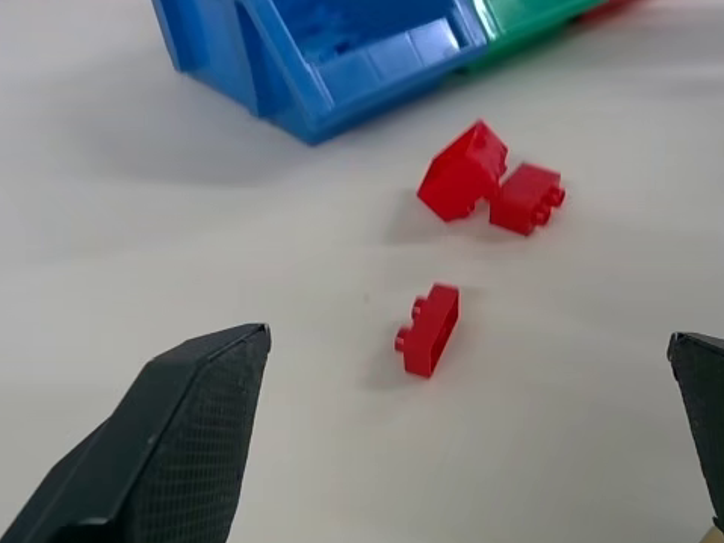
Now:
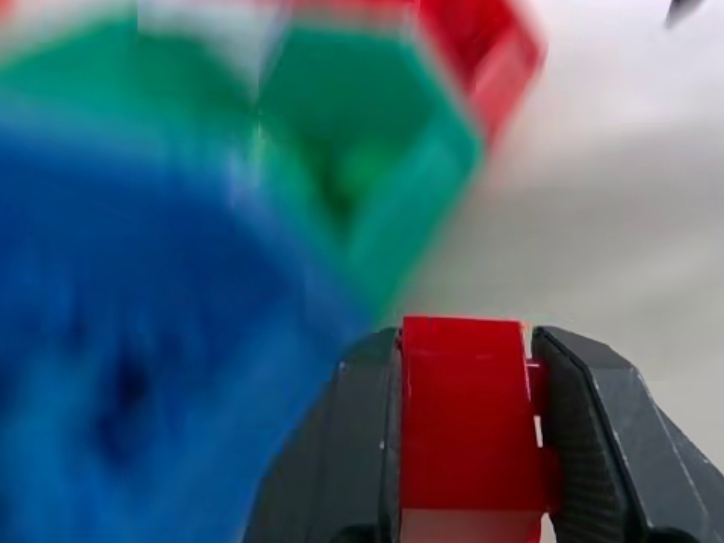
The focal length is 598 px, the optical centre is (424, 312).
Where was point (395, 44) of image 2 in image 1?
out of view
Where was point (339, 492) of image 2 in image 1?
on the gripper
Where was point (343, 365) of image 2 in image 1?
on the gripper
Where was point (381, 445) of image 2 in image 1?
on the gripper
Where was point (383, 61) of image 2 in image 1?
out of view
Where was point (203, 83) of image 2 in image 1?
out of view
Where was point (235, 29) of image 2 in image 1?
out of view
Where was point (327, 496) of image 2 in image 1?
on the gripper
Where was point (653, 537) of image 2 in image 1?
on the gripper
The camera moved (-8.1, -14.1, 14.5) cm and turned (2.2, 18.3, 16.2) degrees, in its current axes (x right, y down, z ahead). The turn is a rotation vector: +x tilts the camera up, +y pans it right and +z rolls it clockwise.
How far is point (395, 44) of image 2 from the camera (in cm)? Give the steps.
Same point in image 1: out of view, so can't triangulate
Depth by eye: about 24.0 cm
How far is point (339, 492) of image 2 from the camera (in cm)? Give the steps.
Same point in image 1: it moves with the camera, so can't triangulate
Depth by eye: about 6.1 cm
